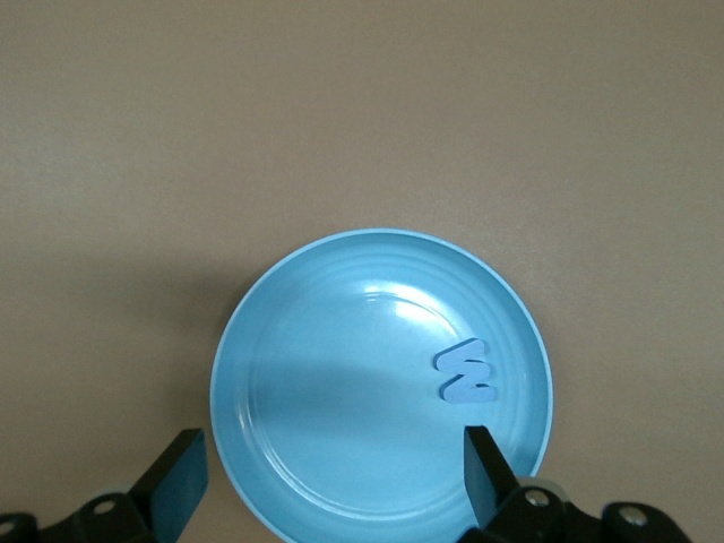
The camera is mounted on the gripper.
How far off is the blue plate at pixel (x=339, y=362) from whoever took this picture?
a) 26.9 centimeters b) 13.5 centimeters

a)

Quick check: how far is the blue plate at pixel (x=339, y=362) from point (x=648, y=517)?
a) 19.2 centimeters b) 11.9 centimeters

a)

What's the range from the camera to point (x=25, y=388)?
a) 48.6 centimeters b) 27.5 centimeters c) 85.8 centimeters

b)

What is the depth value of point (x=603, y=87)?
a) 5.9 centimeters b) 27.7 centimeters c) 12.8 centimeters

b)

